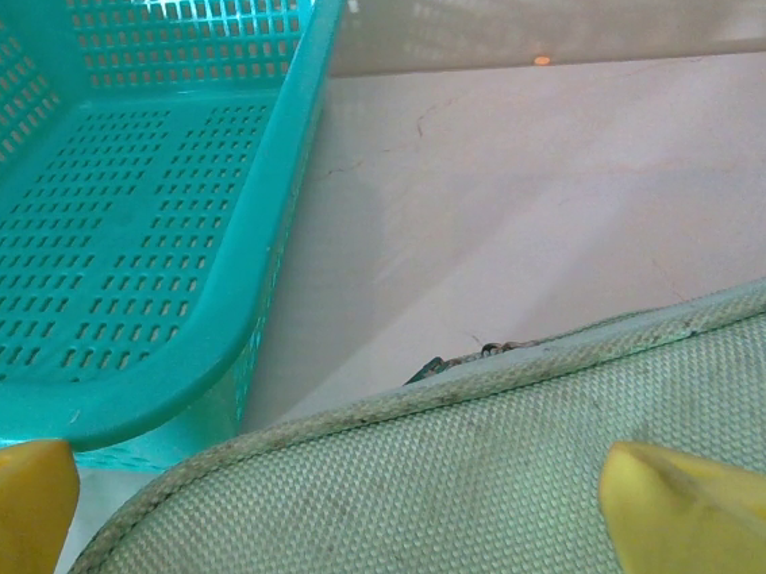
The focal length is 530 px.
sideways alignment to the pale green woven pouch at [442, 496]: Right by 0.7 inches.
